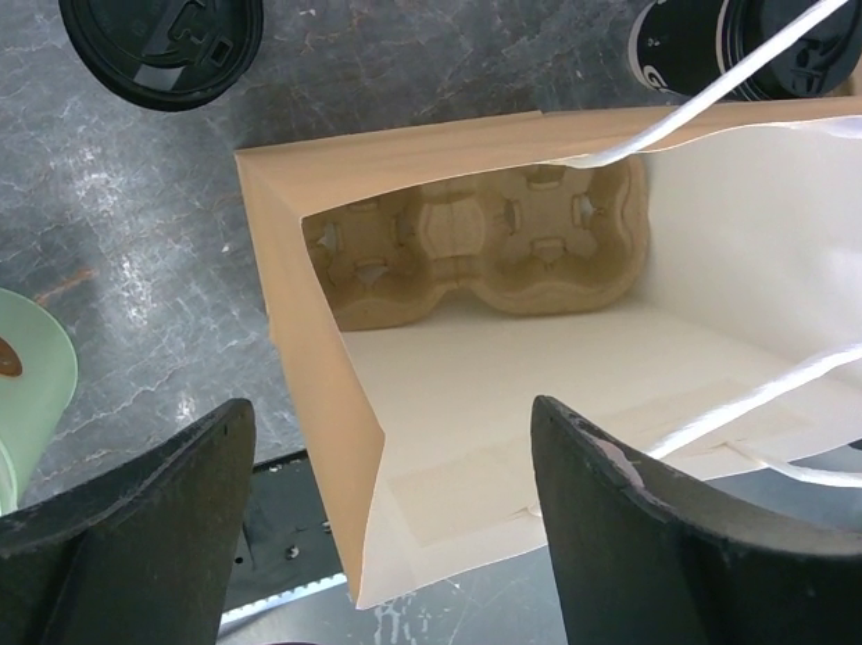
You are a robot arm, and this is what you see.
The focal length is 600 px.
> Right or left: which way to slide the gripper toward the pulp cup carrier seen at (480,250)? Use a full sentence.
The lateral correction needed for the pulp cup carrier seen at (480,250) is to the right.
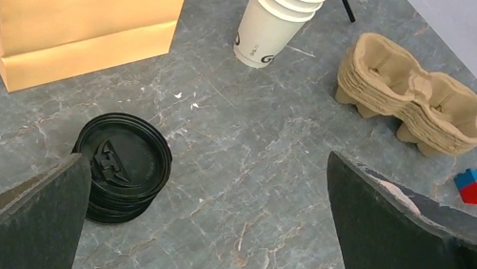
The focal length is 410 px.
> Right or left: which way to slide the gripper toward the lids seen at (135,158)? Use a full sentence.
The lateral correction needed for the lids seen at (135,158) is to the left.
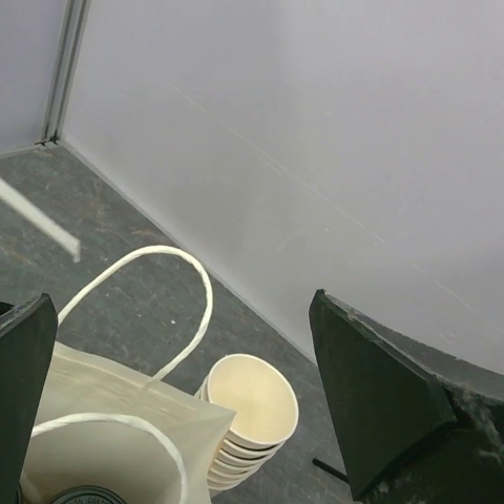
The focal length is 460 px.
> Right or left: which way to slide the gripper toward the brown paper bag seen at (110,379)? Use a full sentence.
The lateral correction needed for the brown paper bag seen at (110,379) is to the left.
